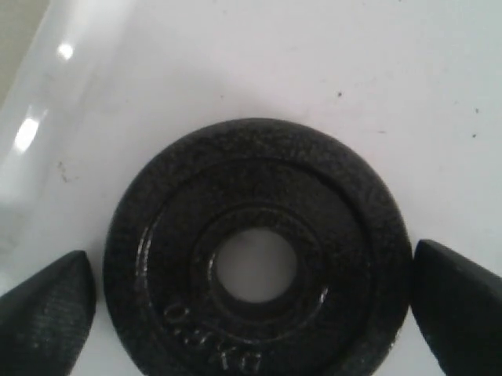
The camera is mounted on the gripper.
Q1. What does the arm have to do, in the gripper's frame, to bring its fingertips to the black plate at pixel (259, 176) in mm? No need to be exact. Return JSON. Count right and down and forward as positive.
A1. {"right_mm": 3, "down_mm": -31, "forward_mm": 5}

